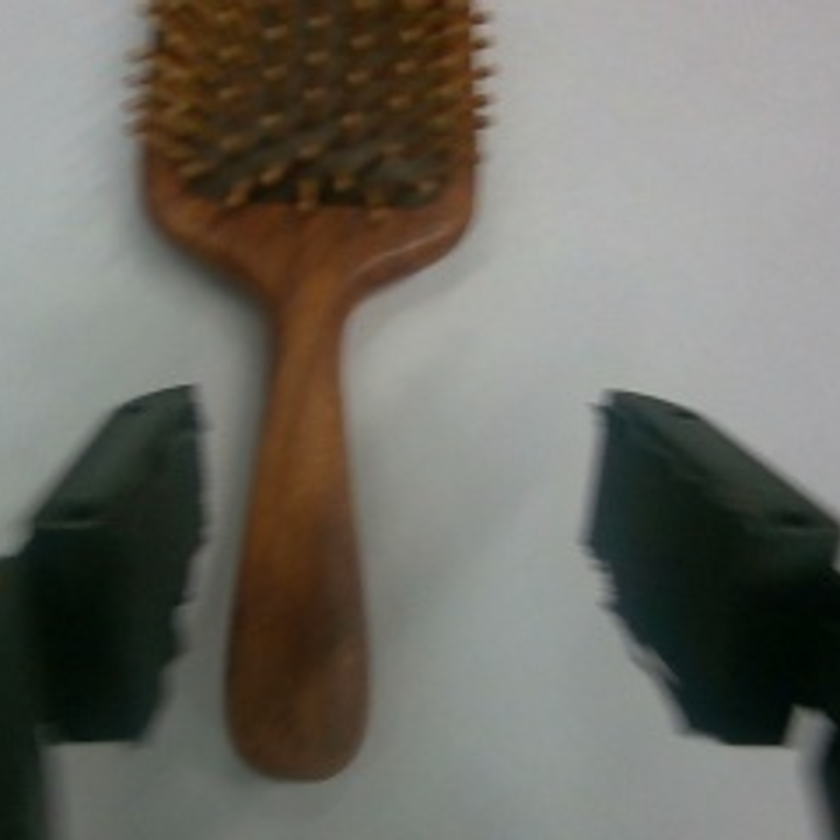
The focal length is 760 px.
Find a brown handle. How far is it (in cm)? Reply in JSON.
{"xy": [299, 656], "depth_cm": 15.4}
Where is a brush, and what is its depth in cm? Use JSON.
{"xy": [309, 103], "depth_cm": 18.0}
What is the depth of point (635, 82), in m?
0.214
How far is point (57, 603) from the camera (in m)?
0.073
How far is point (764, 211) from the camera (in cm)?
20.7
